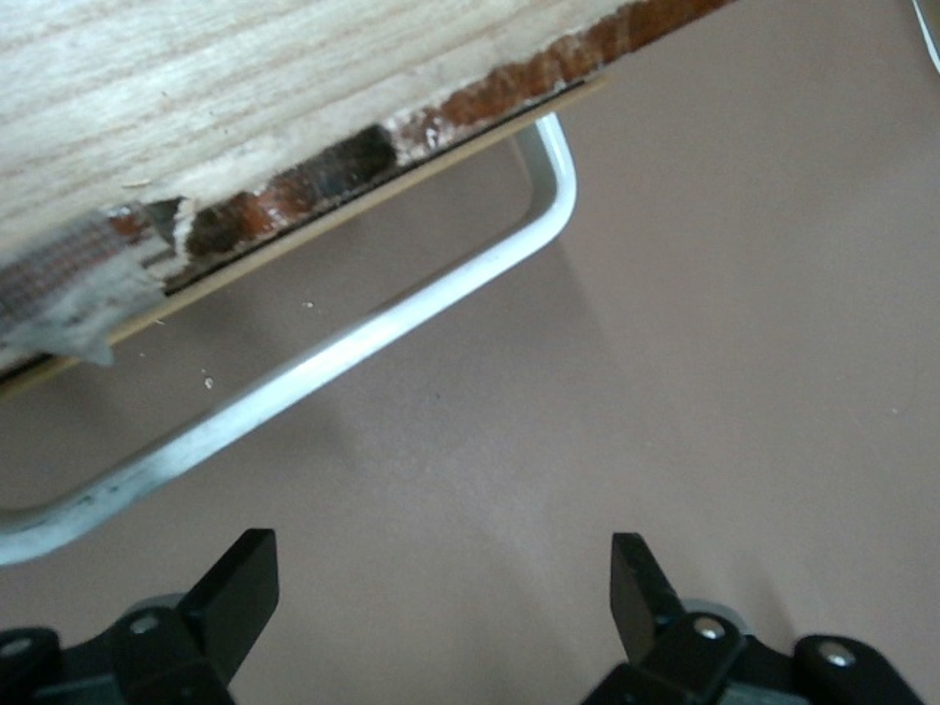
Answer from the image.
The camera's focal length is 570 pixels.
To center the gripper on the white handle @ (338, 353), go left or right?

Left.

